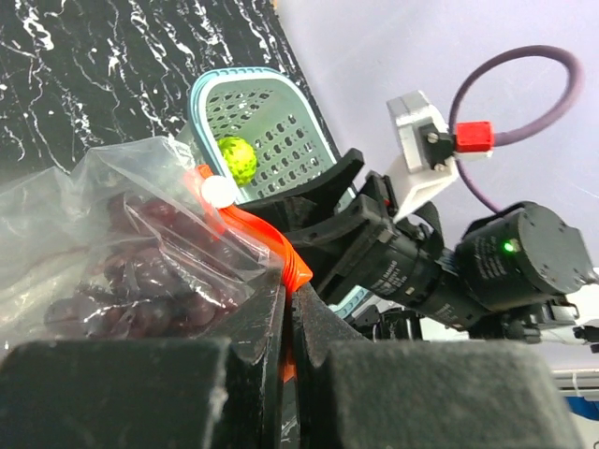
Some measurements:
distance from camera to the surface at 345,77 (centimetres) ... 84.2
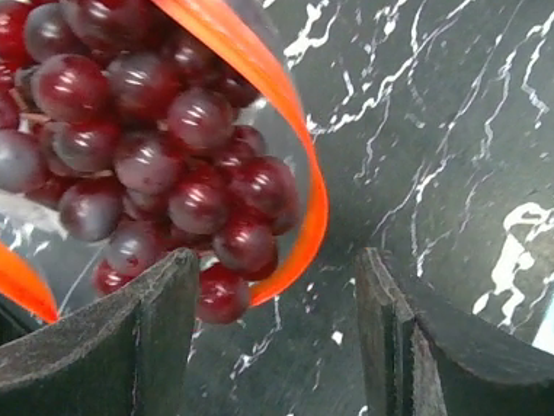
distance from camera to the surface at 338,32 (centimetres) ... 37.8
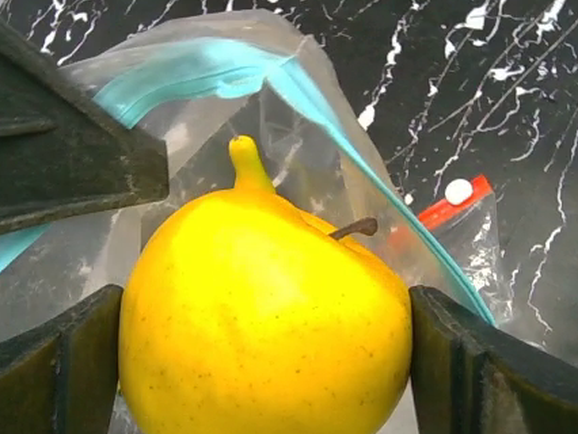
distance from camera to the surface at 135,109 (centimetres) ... 13.8
